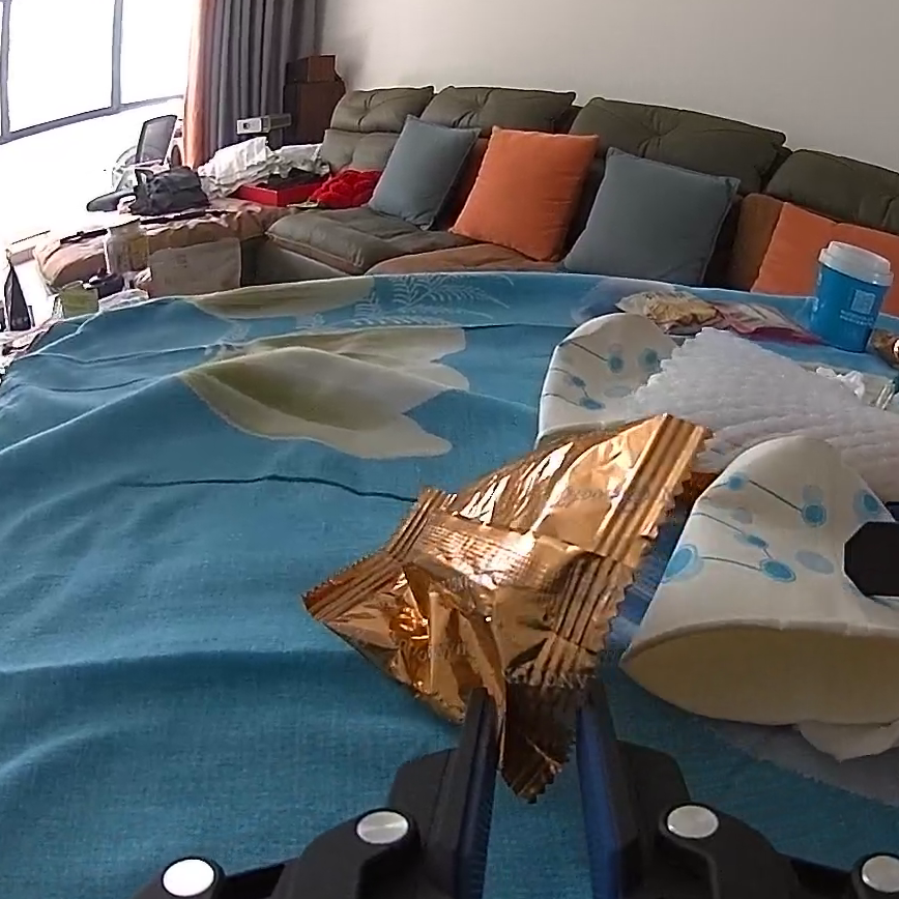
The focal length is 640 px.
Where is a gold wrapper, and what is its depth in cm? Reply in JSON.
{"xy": [500, 584], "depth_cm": 11.8}
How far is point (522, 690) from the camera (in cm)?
11.3
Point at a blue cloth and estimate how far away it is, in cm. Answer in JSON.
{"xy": [86, 683], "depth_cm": 13.7}
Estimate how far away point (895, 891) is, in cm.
5.8
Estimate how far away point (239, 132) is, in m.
2.683
